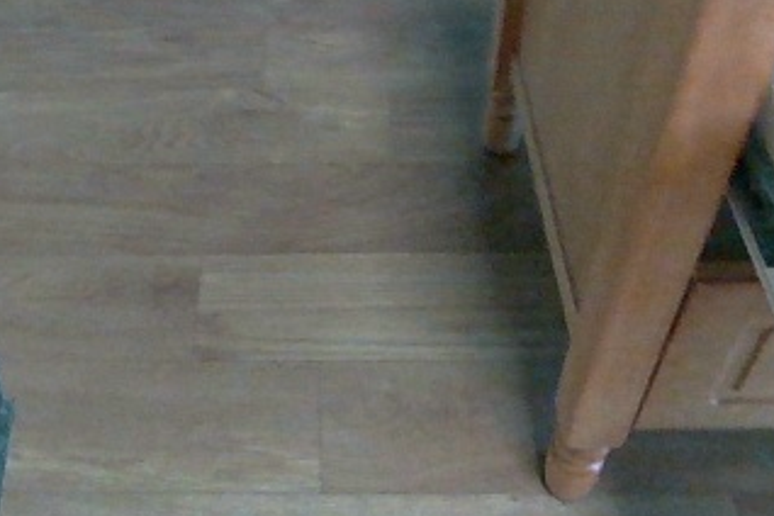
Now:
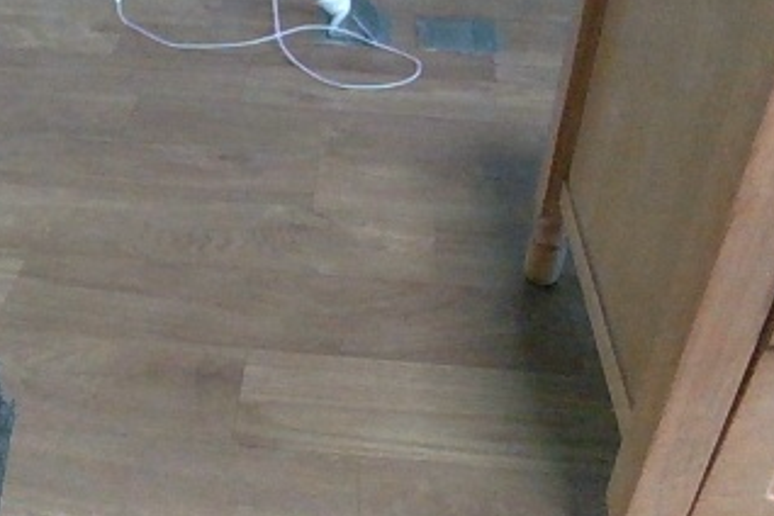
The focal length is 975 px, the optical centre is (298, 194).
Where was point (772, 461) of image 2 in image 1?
[713, 372]
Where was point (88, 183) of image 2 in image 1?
[29, 83]
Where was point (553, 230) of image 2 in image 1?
[507, 102]
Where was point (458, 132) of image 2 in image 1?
out of view
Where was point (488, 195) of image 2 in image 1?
[444, 55]
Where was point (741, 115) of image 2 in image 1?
[661, 64]
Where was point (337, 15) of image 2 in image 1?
out of view
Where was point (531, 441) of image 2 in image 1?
[491, 327]
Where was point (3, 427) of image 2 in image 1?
on the gripper
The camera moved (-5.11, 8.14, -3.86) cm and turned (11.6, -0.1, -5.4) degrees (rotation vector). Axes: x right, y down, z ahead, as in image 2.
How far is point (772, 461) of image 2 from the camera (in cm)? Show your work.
Match in image 1: (713, 372)
Lens distortion: small
Corrected for the turn = (713, 372) rotated by (-11.6, 0.1, 5.4) degrees = (713, 629)
Parallax in y = 629 − 461 = 168 px
Pixels from centre = 629 − 194 = 435 px
Depth = (focal length × move down − pixels from centre × move ahead) / parallax = (975 × 8.14 − 435 × (-3.86)) / 168 = (7936.5 − (-1679.1)) / 168 = 9615.6 / 168 = 57.2 cm
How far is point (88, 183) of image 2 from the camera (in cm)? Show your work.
Match in image 1: (29, 83)
Lens distortion: small
Corrected for the turn = (29, 83) rotated by (-11.6, 0.1, 5.4) degrees = (34, 256)
Parallax in y = 256 − 183 = 73 px
Pixels from centre = 256 − 194 = 62 px
Depth = (focal length × move down − pixels from centre × move ahead) / parallax = (975 × 8.14 − 62 × (-3.86)) / 73 = (7936.5 − (-239.32)) / 73 = 8175.82 / 73 = 112.0 cm
